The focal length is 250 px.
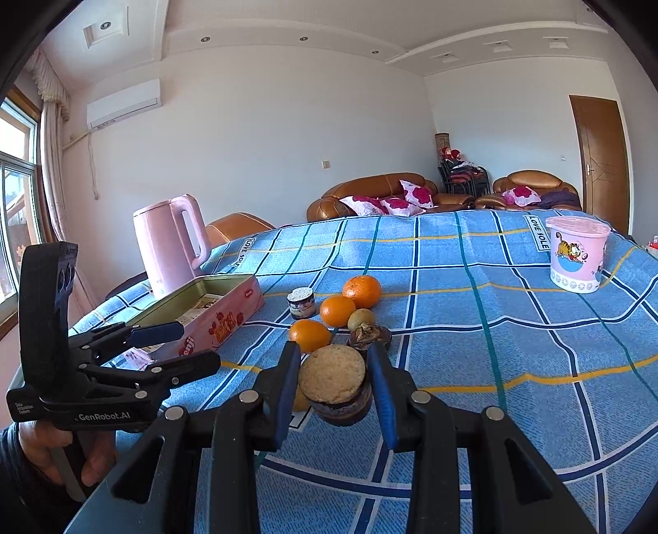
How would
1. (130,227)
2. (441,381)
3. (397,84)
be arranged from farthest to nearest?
(397,84) > (130,227) > (441,381)

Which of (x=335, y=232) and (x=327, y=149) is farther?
(x=327, y=149)

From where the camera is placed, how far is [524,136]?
2472 mm

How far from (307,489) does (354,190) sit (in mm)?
2879

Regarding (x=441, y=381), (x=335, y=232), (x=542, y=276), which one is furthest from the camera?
(x=335, y=232)

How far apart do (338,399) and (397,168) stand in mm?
3783

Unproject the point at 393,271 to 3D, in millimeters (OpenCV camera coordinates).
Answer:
(92, -17, 372)

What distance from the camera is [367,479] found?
112 millimetres

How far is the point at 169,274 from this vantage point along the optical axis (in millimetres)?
477

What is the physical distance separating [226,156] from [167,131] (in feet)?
2.309

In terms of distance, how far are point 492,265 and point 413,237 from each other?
0.149m

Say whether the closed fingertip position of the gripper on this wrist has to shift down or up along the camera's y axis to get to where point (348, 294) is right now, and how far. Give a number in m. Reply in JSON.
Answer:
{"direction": "up", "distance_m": 0.023}

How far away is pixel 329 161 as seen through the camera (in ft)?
9.054

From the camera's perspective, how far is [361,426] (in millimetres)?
151

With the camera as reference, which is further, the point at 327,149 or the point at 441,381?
the point at 327,149

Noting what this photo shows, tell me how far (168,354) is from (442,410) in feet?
0.818

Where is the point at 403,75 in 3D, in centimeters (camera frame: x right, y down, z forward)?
(120.1, -348.5, 304.7)

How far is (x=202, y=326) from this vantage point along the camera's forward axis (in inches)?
10.13

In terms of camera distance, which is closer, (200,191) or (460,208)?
(200,191)

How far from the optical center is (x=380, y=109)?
2.974 metres

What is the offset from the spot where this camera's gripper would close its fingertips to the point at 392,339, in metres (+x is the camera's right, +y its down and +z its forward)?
(0.053, 0.015, 0.091)

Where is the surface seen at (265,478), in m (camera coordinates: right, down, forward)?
(-0.042, 0.124, 0.120)

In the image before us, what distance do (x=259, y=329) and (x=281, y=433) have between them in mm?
238

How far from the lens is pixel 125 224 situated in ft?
5.592

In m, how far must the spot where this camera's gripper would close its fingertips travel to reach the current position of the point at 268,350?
0.141

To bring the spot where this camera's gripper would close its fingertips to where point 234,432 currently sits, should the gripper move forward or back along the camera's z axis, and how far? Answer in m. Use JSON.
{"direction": "back", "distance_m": 0.072}

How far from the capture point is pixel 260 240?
0.576 m
